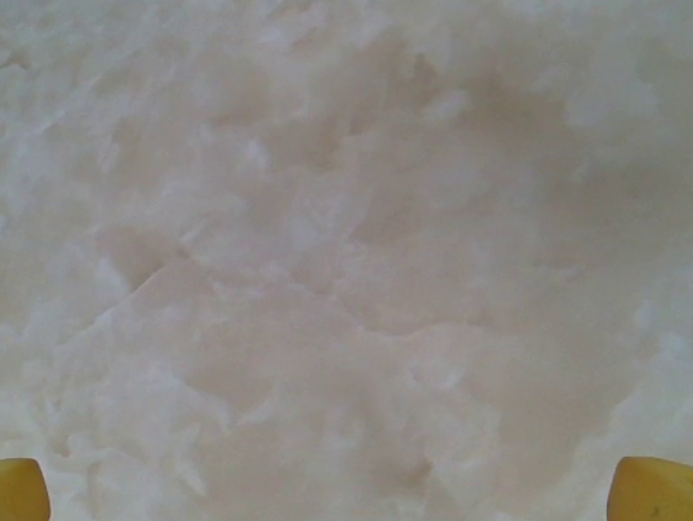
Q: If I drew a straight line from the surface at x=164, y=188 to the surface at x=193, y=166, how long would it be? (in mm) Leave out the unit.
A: 17
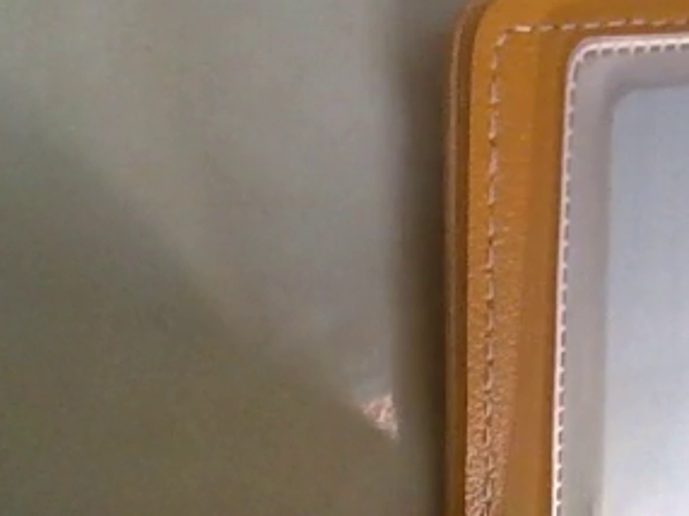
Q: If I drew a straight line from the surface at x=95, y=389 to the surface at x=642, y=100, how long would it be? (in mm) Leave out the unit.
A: 56
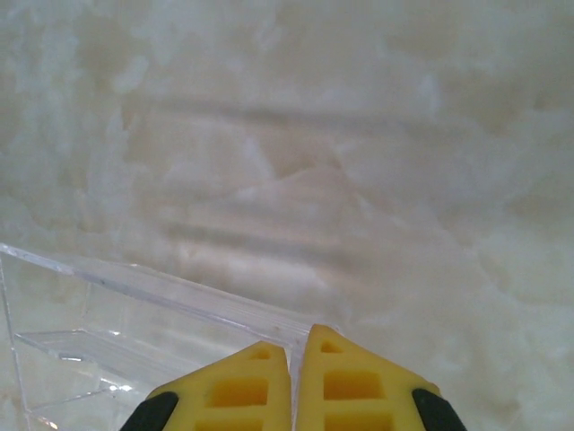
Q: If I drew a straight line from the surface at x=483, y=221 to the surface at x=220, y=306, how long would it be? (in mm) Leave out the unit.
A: 131
